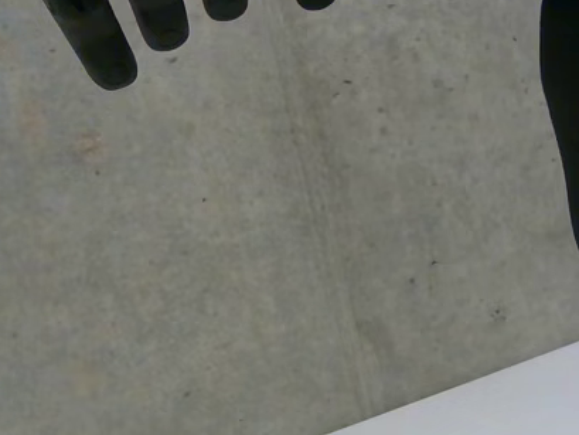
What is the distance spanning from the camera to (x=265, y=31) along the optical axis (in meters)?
0.701

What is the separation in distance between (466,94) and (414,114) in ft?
0.282

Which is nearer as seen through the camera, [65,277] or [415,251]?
[65,277]

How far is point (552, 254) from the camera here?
2.529 ft

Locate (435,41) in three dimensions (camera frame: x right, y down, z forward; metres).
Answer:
(0.201, -0.242, 0.748)

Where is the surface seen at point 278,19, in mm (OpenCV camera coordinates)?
(-14, -252, 705)

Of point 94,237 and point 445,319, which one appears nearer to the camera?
point 94,237

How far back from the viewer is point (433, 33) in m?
0.748

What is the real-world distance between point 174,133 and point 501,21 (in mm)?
485

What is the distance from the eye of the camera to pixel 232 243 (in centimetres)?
68.2

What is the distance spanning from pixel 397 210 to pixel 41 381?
18.34 inches

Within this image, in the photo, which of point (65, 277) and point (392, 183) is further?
point (392, 183)

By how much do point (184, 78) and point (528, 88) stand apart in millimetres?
480

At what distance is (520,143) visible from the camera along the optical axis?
0.768 meters

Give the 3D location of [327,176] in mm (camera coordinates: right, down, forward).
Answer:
(50, -53, 709)

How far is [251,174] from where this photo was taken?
0.690m

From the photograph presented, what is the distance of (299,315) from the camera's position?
0.694 m

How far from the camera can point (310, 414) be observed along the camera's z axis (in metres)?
0.692

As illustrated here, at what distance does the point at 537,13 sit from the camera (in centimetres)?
78.2

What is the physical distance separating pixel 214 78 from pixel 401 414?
476mm

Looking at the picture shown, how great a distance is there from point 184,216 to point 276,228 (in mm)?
112
